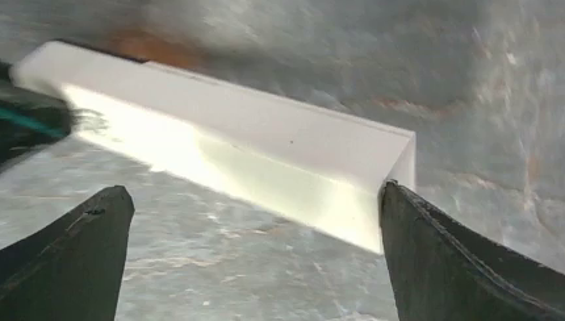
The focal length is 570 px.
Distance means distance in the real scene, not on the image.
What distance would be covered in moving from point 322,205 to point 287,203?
0.013m

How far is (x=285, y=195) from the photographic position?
172mm

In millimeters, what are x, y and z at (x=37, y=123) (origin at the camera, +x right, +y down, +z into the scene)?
(-85, -13, 193)

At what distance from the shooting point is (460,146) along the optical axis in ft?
0.707

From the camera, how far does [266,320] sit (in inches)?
10.13

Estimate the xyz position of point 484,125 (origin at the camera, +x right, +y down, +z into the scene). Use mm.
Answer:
(74, -13, 211)

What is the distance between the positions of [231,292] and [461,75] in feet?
0.444

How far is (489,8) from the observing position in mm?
199

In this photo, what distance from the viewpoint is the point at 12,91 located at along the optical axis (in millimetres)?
180

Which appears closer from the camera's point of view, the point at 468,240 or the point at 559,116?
the point at 468,240

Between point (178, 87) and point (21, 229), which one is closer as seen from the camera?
point (178, 87)

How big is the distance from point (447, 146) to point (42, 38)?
17.5 cm

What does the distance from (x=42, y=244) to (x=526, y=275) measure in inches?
3.20

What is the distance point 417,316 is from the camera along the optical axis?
12.0 centimetres

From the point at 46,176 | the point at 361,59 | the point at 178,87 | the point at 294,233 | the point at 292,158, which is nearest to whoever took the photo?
the point at 292,158

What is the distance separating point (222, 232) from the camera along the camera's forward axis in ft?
0.817

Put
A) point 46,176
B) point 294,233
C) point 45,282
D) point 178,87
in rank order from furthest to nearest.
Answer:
1. point 46,176
2. point 294,233
3. point 178,87
4. point 45,282

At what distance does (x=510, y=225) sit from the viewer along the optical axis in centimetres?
22.0

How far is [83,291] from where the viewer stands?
11.0 centimetres

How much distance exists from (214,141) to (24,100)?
6.8 centimetres

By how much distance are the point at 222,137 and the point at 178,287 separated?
4.56 inches

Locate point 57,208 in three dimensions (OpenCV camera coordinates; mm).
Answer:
(-107, 23, 266)
